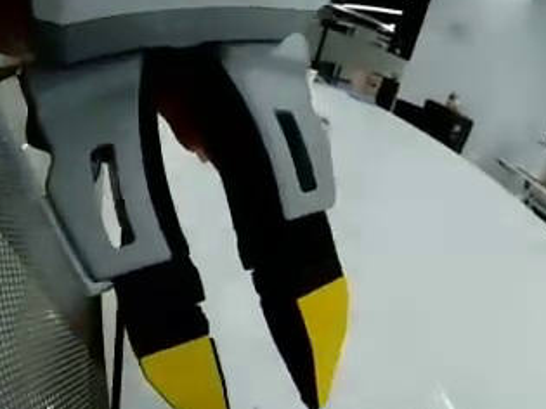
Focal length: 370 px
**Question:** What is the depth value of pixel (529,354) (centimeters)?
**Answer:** 30.8cm.

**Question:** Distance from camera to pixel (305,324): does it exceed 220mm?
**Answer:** No.

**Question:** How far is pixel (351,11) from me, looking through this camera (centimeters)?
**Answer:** 488.9cm.

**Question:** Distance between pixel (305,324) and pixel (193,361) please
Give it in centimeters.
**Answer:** 3.7cm.

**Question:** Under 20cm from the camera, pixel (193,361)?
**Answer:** Yes.

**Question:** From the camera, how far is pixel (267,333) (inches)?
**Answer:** 9.3in.

